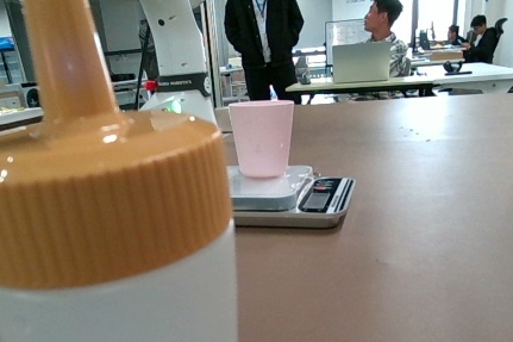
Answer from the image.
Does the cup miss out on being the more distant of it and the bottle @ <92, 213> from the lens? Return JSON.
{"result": "no"}
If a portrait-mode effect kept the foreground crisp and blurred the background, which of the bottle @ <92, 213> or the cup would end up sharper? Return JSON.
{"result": "the bottle"}
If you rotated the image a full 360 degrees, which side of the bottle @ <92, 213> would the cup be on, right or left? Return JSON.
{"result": "right"}
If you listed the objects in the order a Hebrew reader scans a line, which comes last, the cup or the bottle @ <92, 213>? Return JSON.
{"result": "the bottle"}
